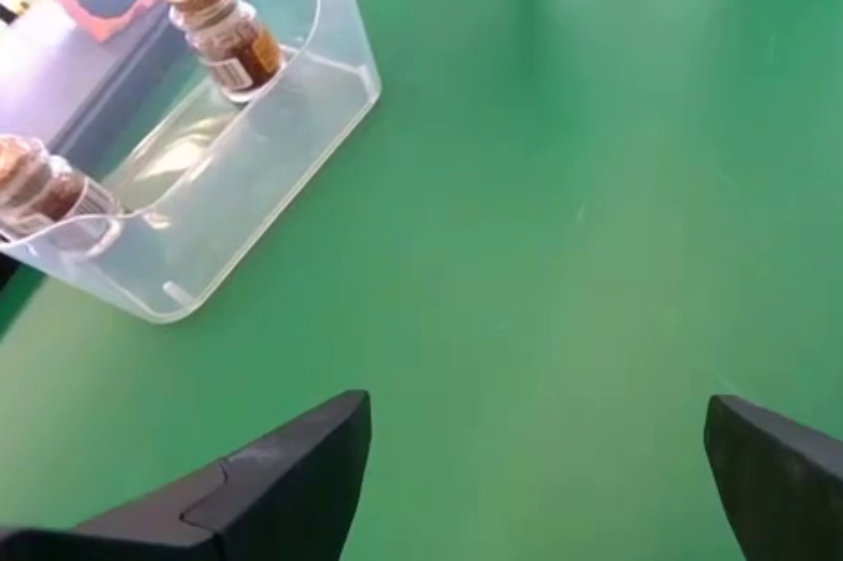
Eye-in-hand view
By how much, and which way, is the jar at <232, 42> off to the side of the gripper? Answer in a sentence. Relative to the jaws, the side-to-side position of the jar at <232, 42> is 14.4 cm to the left.
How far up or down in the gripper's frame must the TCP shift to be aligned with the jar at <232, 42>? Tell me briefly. The gripper should go 9.0 cm up.
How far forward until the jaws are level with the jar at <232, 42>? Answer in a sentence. The along-axis distance from the fingertips to the jar at <232, 42> works out to 24.1 cm.
